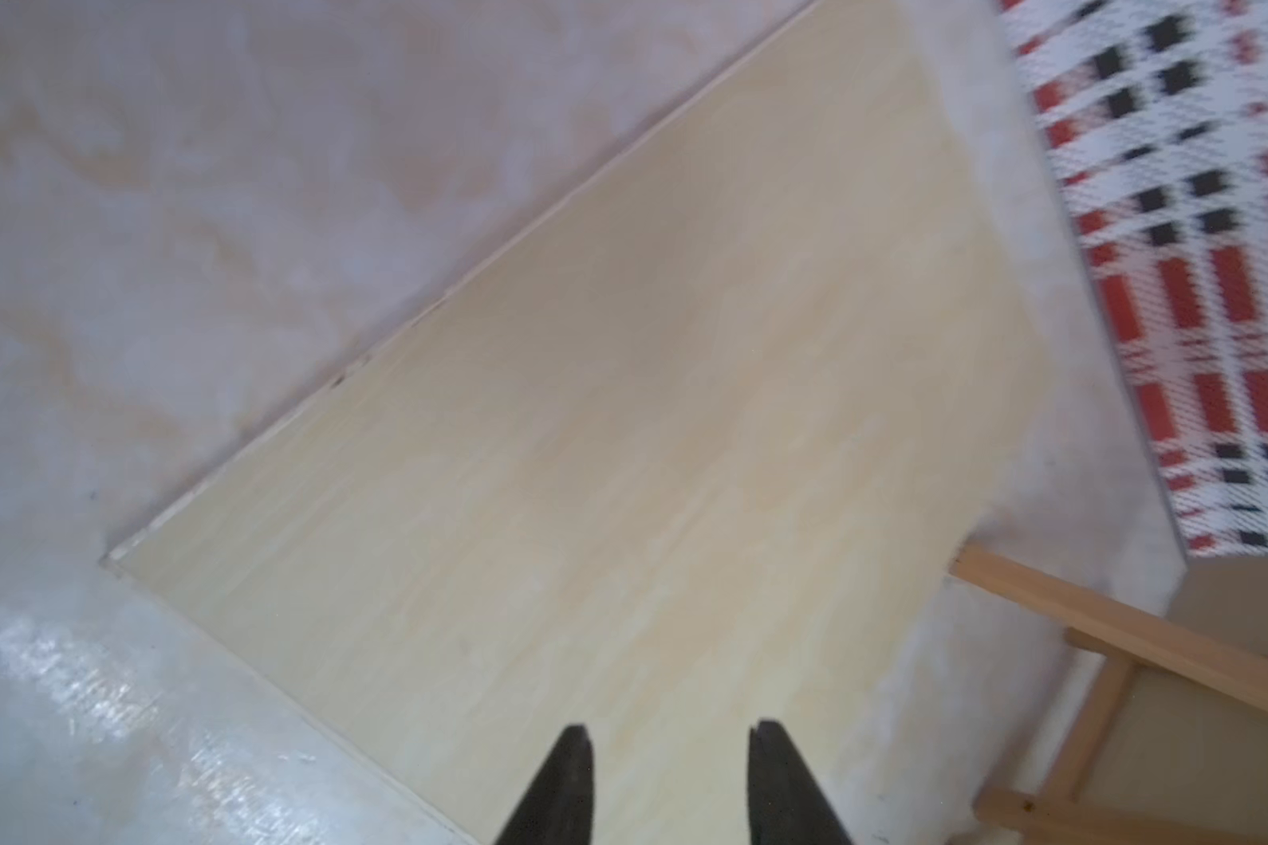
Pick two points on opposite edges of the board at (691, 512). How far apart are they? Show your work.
Actual size ≈ 30.1 cm
Endpoints: (492, 258), (855, 720)
Size in pixels = √((855 − 492)² + (720 − 258)²) = 588 px
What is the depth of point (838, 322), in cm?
31.1
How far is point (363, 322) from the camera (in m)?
0.199
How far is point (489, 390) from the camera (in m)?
0.220
